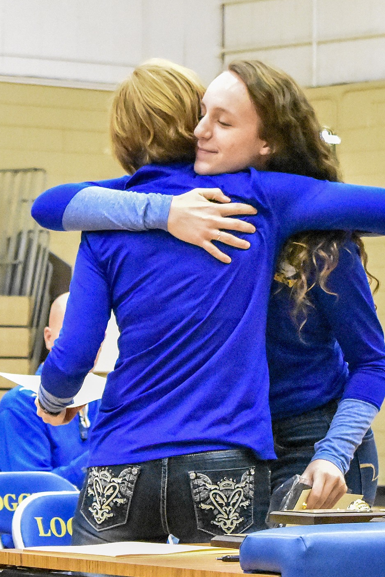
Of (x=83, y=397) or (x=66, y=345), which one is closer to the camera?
(x=66, y=345)

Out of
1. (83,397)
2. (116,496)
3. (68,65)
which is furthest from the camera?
(68,65)

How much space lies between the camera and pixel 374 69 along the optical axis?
56.9ft

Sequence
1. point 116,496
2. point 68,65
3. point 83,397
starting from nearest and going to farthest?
point 116,496
point 83,397
point 68,65

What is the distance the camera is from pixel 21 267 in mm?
16602

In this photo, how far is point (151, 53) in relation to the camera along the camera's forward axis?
17.4 m

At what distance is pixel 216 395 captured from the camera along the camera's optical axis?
110 inches

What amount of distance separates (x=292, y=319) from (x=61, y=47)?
1405 cm

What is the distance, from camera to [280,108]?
9.83ft

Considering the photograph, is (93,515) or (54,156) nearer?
(93,515)

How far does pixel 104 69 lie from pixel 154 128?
1429cm

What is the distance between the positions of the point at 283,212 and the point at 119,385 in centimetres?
36

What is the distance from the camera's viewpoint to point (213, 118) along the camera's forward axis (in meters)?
2.99

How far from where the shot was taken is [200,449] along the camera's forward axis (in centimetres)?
275

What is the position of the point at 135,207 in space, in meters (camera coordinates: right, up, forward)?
(-0.08, 0.12, 2.89)

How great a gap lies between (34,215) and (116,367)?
36 cm

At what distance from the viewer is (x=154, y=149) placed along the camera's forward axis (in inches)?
121

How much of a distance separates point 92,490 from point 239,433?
0.25 meters

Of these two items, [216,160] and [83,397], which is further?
[83,397]

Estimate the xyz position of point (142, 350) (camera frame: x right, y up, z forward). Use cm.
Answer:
(-7, -9, 289)

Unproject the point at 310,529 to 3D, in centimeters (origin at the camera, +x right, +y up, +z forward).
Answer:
(12, -25, 204)

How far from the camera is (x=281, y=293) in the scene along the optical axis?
9.90 feet

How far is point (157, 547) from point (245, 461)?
0.97ft
